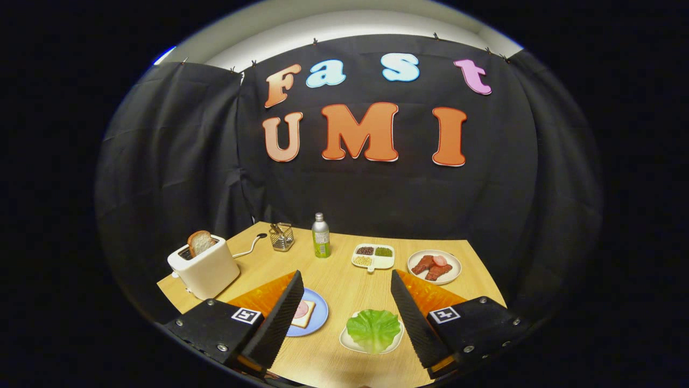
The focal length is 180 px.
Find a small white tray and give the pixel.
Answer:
(347, 341)

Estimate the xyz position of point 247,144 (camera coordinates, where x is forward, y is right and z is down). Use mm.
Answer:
(1057, -722, -460)

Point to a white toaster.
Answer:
[204,266]

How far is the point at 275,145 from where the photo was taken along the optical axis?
3.176 feet

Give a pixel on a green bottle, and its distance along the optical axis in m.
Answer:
[321, 235], 0.630 m

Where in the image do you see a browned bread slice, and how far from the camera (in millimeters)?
(200, 243), 392 millimeters

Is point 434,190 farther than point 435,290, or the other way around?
point 434,190

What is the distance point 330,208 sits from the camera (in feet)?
3.139

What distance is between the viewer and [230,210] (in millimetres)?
1065

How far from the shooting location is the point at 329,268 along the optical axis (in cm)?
59.8

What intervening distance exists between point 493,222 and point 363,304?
2.603 ft

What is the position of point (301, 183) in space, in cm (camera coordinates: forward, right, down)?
(97.6, -27.1, -11.3)

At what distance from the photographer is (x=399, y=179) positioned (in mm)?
787

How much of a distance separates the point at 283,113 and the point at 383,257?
3.350 feet

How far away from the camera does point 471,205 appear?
2.331 feet

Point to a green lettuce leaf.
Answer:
[373,330]

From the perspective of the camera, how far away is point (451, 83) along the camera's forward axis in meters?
0.552

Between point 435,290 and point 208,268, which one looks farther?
point 208,268

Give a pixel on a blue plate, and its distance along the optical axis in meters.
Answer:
(317, 316), 0.358 meters

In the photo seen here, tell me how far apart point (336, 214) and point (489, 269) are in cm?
105.4

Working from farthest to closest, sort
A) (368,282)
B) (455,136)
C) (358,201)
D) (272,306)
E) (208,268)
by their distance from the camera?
(358,201), (455,136), (368,282), (208,268), (272,306)

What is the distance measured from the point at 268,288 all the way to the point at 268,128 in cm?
112.6

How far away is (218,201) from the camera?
39.46 inches
